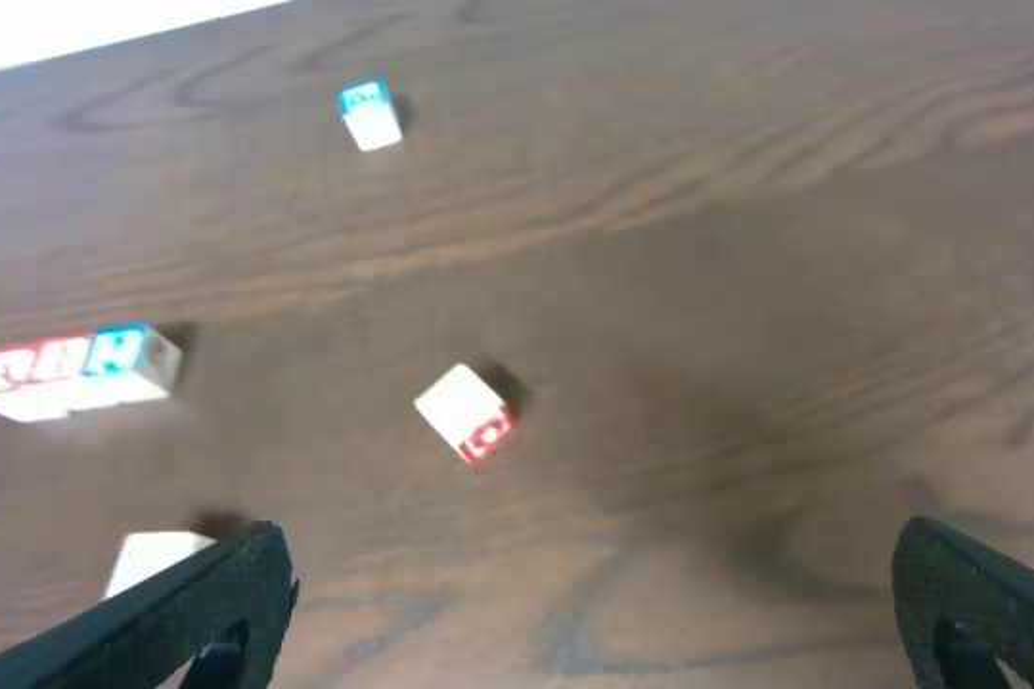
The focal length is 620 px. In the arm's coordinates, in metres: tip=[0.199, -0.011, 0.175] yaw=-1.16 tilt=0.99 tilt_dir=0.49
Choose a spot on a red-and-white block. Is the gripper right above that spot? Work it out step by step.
Red-and-white block: at (462, 408)
Spot straight below the gripper: (640, 668)
Offset right in the image ≈ -0.075 m
Offset up in the image ≈ 0.105 m
Image right, in the arm's axes = (cos(yaw), sin(yaw)) = (cos(-1.16), sin(-1.16)) = (0.399, -0.917)
Image up, in the arm's axes = (-sin(yaw), cos(yaw)) = (0.917, 0.399)
Move = offset right × image right + offset up × image up = -0.075 × (0.399, -0.917) + 0.105 × (0.917, 0.399) = (0.066, 0.111) m
New position = tip + move = (0.199, -0.011) + (0.066, 0.111) = (0.265, 0.100) m
Length of the move = √(0.066² + 0.111²) = 0.129 m
Lined up (within 0.02 m)? 0.129 ≥ 0.02, so no
